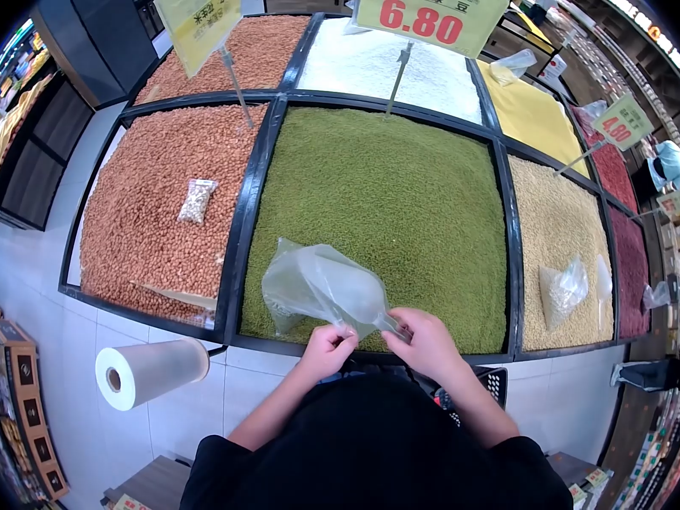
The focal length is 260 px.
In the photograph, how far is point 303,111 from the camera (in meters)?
0.767

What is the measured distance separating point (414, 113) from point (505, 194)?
39.6cm

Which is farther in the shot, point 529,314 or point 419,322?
point 529,314

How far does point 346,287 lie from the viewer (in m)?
0.408

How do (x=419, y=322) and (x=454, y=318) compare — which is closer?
(x=419, y=322)

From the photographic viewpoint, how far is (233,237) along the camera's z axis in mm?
632

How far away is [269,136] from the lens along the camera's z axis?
0.704 m

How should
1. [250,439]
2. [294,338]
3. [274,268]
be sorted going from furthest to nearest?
[294,338], [274,268], [250,439]

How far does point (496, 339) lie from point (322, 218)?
0.596 meters

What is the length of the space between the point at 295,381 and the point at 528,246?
0.800 metres

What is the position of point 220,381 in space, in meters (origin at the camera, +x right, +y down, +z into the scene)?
(-0.675, 0.703, 1.236)

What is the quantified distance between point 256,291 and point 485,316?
0.620 meters

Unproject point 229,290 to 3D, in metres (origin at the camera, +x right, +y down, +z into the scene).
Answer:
(-0.271, 0.085, 0.597)

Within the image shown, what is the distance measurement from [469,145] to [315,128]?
1.732 ft

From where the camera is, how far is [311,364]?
404 millimetres

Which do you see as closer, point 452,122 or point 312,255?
point 312,255

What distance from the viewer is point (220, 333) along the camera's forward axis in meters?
0.568

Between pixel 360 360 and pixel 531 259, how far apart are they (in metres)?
0.648

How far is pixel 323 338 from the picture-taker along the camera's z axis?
418 millimetres

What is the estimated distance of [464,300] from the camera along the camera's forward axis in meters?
0.652

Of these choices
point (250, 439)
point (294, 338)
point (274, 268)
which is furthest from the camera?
point (294, 338)

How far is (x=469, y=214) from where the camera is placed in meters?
0.698

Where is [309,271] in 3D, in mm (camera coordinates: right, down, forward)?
(-48, 26, 412)
